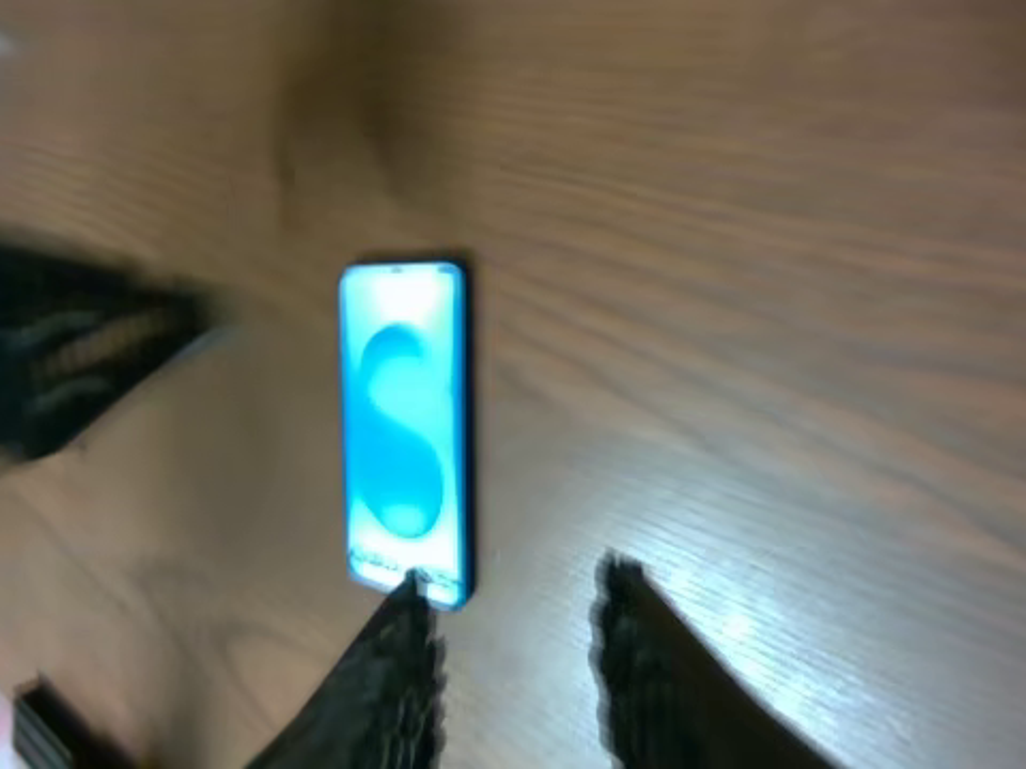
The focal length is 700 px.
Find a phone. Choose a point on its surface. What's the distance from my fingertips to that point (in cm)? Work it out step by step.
Where the fingertips would meet: pixel (492, 636), depth ~ 9.5 cm
Phone: pixel (402, 297), depth ~ 31.4 cm
Forward = object depth - fingertip depth = 31.4 - 9.5 = 21.9 cm
Right of the fingertips ~ -4.1 cm
Down from the fingertips ~ -7.2 cm
Straight-line distance = sqrt(forward**2 + right**2 + down**2) = sqrt(21.9**2 + (-4.1)**2 + (-7.2)**2) = 23.4 cm
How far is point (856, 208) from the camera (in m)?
0.22
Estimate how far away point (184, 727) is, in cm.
47.2
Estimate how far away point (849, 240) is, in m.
0.22
